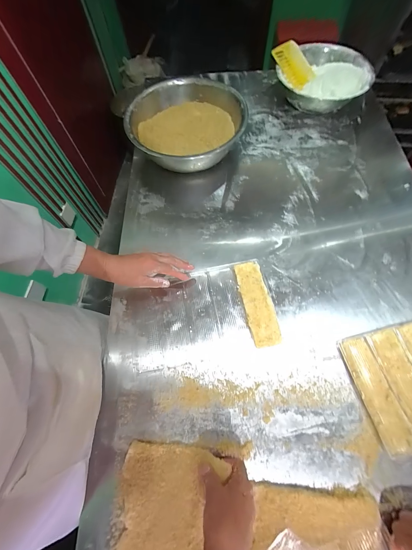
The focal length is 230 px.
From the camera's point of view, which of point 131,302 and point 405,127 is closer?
point 131,302

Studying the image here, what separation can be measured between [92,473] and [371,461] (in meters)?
0.483

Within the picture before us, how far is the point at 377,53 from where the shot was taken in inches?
41.48

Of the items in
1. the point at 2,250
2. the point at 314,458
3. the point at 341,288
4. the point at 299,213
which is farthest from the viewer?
the point at 299,213

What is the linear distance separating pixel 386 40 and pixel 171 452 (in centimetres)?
166.6

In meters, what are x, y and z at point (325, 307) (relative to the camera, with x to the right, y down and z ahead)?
(0.260, 0.072, 0.504)

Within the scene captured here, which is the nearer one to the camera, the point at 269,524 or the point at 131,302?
the point at 269,524

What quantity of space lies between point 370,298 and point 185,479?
0.507m

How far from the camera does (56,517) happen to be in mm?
332

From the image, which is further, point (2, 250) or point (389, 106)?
point (389, 106)

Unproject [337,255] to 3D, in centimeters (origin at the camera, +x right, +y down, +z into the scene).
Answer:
(31.0, -4.5, 54.3)

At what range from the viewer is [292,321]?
1.626 feet

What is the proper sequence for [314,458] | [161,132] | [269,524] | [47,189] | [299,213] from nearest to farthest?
[269,524]
[314,458]
[299,213]
[161,132]
[47,189]

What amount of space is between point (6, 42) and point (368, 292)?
142.2 cm

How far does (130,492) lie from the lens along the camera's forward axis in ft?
1.268

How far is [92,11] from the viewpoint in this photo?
4.599 ft

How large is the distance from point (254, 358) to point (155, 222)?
41.4 centimetres

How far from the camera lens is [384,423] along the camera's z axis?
0.406 meters

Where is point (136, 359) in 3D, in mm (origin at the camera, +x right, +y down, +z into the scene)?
(-141, 172, 470)

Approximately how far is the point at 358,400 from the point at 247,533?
291 mm

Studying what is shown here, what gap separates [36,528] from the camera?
0.981 ft

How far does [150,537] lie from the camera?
0.362 m

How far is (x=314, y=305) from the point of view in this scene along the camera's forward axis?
508 mm
